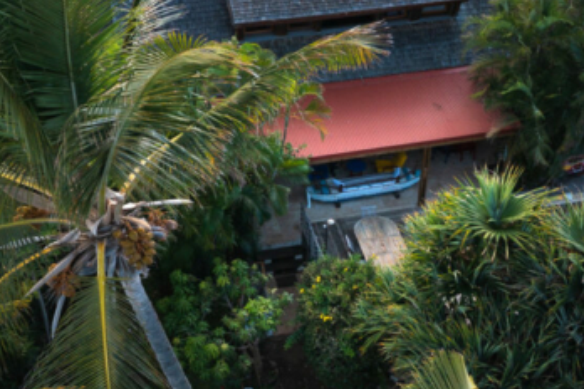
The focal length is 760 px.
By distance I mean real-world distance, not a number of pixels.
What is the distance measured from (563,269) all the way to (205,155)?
17.4 ft

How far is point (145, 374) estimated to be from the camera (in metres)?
7.79

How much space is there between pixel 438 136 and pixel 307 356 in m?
6.40

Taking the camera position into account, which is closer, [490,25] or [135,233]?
[135,233]

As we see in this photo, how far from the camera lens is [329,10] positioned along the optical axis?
56.0 feet

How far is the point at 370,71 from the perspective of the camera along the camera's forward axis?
1841 cm

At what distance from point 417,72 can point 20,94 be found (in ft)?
40.1

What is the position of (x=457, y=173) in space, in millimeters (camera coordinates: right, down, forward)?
(4170, -537, 19182)

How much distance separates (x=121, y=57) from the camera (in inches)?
356

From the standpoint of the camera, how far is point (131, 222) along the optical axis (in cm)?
840

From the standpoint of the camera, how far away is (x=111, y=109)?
8127 millimetres

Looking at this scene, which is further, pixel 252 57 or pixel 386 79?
pixel 386 79

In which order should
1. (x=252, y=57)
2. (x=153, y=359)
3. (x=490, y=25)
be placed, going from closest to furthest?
(x=153, y=359)
(x=252, y=57)
(x=490, y=25)

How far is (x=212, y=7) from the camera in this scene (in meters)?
17.9

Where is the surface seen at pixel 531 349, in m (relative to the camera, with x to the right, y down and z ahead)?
(3.16, 2.04, 10.19)

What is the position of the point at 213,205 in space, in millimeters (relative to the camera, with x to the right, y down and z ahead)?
(-1331, 179, 13016)

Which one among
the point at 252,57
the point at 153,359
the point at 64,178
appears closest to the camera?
the point at 64,178

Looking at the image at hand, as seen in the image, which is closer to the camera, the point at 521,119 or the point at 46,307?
the point at 46,307

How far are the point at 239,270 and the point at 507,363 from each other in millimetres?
4995

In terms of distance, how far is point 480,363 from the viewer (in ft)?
33.3

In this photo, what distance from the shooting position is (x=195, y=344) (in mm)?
12181

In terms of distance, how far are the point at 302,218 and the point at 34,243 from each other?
8586 millimetres

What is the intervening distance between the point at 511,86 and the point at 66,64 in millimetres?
10912
